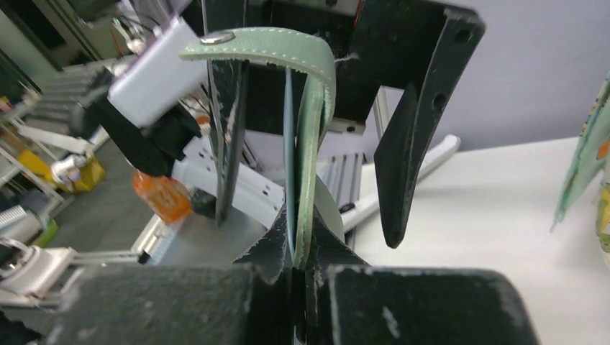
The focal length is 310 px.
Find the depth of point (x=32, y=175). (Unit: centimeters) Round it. Somewhere near 312 cm.
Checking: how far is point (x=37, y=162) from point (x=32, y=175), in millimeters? That's roughly 233 mm.
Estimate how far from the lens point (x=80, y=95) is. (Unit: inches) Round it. I'd say 22 in.
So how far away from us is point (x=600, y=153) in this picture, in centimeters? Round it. About 34 cm.
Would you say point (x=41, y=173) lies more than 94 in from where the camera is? yep
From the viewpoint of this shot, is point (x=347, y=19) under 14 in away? yep
